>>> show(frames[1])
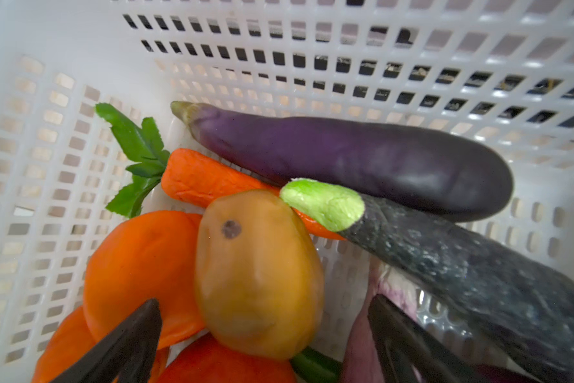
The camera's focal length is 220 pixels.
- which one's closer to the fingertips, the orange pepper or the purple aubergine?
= orange pepper
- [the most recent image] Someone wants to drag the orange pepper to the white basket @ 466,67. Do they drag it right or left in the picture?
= right
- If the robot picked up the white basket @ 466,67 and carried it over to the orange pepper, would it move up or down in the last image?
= down
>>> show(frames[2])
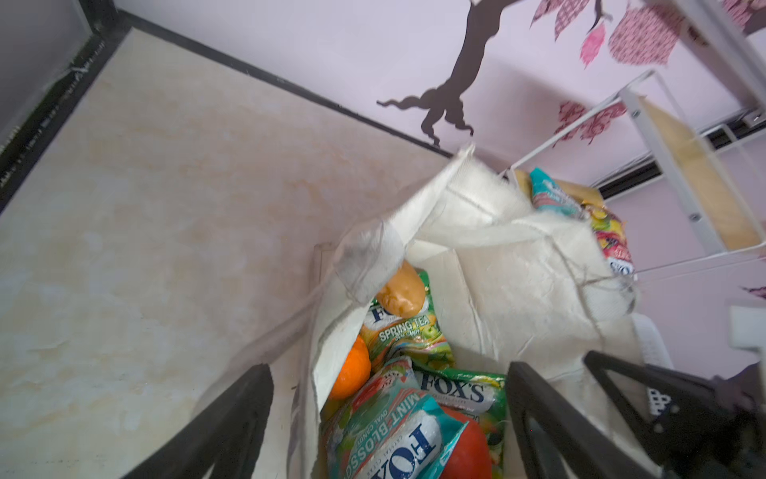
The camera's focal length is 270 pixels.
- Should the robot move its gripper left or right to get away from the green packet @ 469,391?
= left
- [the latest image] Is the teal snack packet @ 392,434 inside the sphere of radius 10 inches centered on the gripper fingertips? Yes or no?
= yes
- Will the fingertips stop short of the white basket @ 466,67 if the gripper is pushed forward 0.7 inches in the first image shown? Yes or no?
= yes
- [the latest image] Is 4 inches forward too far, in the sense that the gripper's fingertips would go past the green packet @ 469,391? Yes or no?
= no
